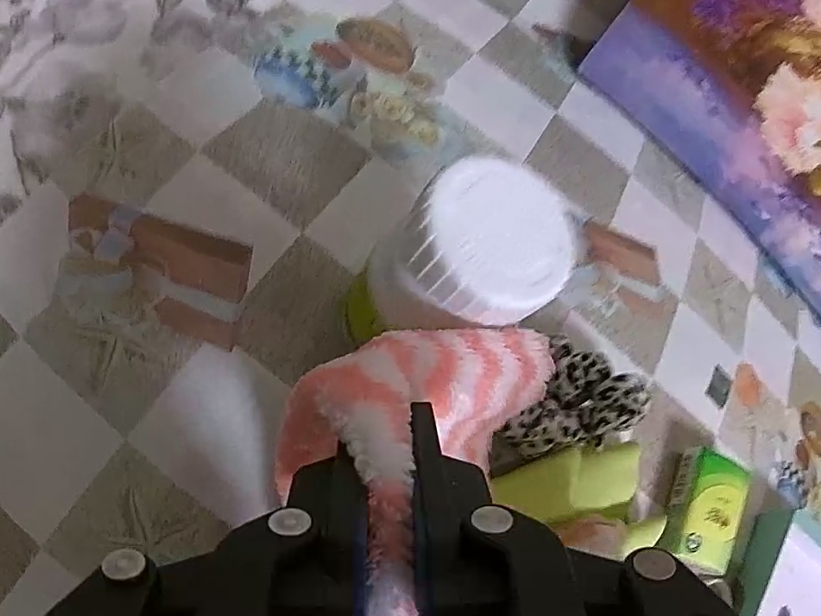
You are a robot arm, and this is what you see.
Input: Relative to the folded lime-green cloth at (572,480), is the green box at (715,498) on the left or the right in the image? Return JSON.
Output: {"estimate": "right"}
Input: In terms of the image's left and right, which way does the fluffy pink-and-white striped sock at (426,381) go to reach the black-and-white spotted sock at (581,398)? Return JSON.
Output: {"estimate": "right"}
Input: Given that the white ribbed lid won't move, must the green box at (715,498) go left or right to reach it? Return JSON.
Output: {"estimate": "left"}
Input: Fingers open to 2 centimetres. Is the white ribbed lid too wide for them? Return JSON.
Output: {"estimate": true}
Input: Depth relative to the camera, the white ribbed lid vs the folded lime-green cloth at (572,480): closer or farther? Return JSON.
Output: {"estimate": "closer"}
Input: The fluffy pink-and-white striped sock at (426,381) is fixed in place. Closer to the camera or farther from it: which way does the black-and-white spotted sock at (581,398) have to go to reach it? Return JSON.
Output: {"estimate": "closer"}
Input: Moving the green box at (715,498) so it sits at the white ribbed lid: farther from the camera, or closer to the camera? Return JSON.
Output: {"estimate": "closer"}
Input: Looking from the fluffy pink-and-white striped sock at (426,381) in the image, is the white ribbed lid up or down? Return JSON.
Output: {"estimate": "up"}
